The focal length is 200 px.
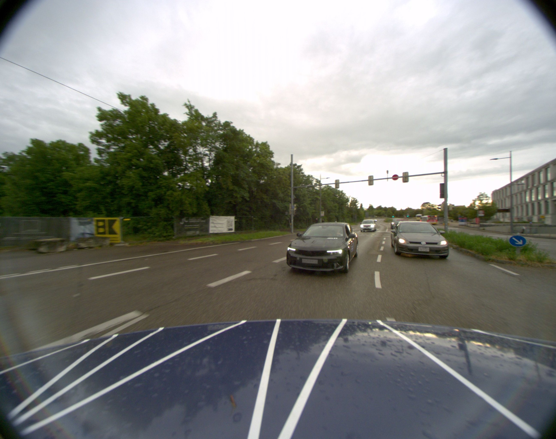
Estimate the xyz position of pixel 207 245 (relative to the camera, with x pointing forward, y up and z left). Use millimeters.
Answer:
(13920, -1693, 5139)

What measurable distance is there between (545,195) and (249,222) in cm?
7226

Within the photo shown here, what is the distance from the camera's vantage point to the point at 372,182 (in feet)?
66.1

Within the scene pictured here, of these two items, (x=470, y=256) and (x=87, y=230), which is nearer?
(x=470, y=256)

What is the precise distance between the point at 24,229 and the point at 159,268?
41.1 feet

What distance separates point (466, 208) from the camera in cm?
4214

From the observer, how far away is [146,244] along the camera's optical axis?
1457 centimetres

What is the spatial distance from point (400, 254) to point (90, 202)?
68.2 feet

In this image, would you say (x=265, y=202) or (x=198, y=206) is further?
(x=265, y=202)

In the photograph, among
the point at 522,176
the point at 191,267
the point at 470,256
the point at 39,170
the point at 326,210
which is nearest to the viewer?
the point at 191,267

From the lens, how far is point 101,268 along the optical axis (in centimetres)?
744

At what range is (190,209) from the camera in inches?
615

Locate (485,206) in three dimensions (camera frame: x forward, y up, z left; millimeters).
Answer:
(34400, 2683, -36381)

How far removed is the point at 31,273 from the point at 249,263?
301 inches

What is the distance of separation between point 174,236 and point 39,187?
22.2 m

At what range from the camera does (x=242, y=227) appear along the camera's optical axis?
81.4 ft

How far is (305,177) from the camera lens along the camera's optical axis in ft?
151

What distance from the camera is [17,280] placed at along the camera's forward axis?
6090 millimetres

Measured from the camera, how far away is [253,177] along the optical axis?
19913 millimetres

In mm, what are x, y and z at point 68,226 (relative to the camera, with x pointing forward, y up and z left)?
(13365, -306, 14442)

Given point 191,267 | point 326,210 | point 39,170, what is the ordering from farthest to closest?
1. point 326,210
2. point 39,170
3. point 191,267

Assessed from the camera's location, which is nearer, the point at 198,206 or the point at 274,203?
the point at 198,206

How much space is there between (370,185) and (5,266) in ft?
81.7
